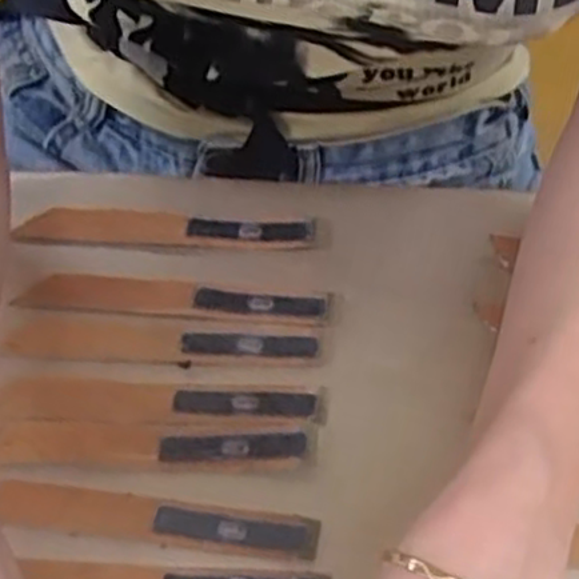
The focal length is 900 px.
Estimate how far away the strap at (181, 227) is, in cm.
38.3
